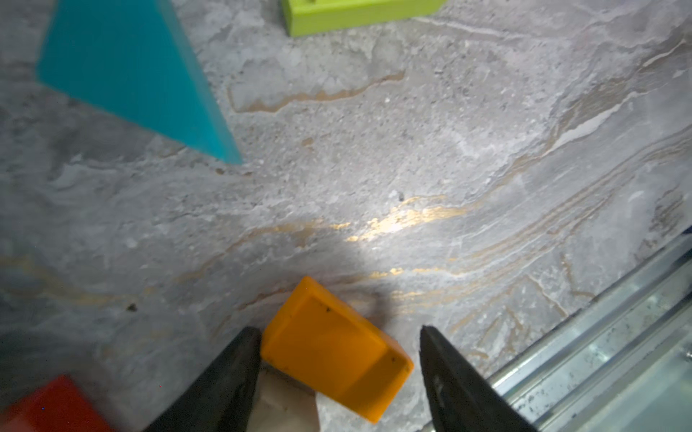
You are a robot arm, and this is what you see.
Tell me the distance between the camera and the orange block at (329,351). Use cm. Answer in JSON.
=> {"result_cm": 8.6}
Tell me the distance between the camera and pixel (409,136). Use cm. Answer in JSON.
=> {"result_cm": 10.2}
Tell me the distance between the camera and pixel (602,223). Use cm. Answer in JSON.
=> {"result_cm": 13.7}
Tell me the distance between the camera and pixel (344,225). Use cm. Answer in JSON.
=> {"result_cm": 10.0}
